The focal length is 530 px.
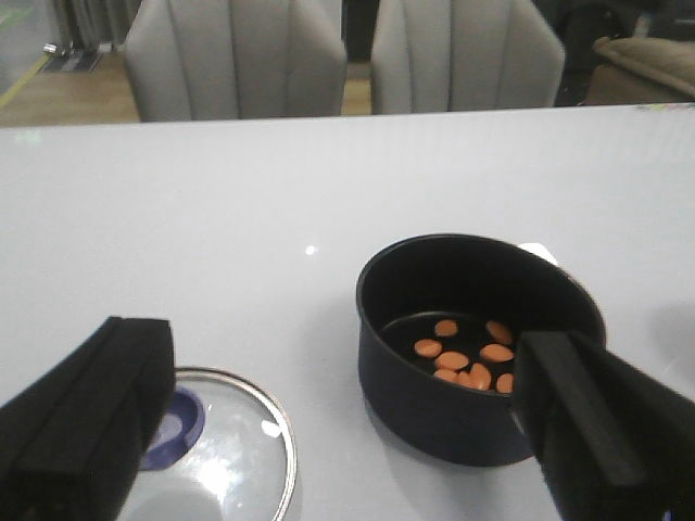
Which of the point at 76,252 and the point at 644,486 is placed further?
the point at 76,252

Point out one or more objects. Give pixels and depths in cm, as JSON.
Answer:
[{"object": "ham", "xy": [454, 360], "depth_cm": 42.5}, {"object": "lid", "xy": [234, 456], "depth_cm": 36.2}]

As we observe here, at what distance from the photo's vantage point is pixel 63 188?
2.099ft

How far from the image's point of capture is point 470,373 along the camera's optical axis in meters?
0.412

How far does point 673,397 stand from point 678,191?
750mm

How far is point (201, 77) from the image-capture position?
4.026ft

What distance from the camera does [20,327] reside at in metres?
0.452

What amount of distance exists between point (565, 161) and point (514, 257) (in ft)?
1.366

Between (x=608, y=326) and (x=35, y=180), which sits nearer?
(x=608, y=326)

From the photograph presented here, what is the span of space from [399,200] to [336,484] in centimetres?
37.9

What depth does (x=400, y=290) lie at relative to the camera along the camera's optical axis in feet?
1.470

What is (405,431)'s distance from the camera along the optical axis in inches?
14.28

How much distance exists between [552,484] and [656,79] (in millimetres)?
1774

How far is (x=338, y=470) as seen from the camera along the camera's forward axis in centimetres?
35.7

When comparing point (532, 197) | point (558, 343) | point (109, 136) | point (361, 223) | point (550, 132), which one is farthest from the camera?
point (550, 132)

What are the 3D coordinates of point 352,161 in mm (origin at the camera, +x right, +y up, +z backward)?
(6, 105, -742)

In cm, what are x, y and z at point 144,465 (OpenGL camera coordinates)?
(-11.4, -12.8, -30.1)

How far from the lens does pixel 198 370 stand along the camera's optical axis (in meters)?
0.418
